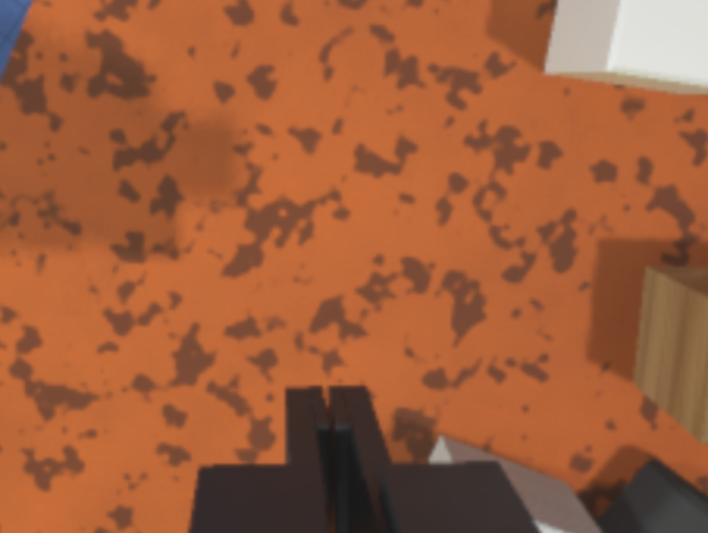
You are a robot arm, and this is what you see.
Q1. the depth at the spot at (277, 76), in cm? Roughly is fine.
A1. 25 cm

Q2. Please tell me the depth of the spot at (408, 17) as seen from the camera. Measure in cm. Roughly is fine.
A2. 25 cm

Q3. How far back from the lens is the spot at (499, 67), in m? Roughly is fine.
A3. 0.25 m

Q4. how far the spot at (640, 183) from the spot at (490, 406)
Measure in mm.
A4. 78 mm

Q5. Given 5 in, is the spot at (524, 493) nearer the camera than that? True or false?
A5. false

